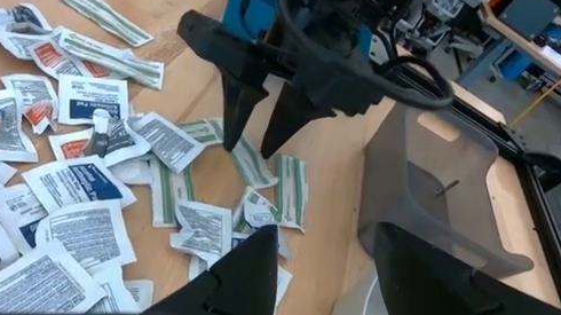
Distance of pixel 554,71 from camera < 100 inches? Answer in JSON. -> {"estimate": true}
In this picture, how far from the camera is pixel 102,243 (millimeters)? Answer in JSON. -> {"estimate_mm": 233}
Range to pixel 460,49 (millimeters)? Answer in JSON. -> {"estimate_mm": 3556}
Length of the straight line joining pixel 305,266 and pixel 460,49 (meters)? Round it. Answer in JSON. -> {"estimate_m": 3.84}
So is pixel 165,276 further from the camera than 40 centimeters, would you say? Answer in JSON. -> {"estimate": false}
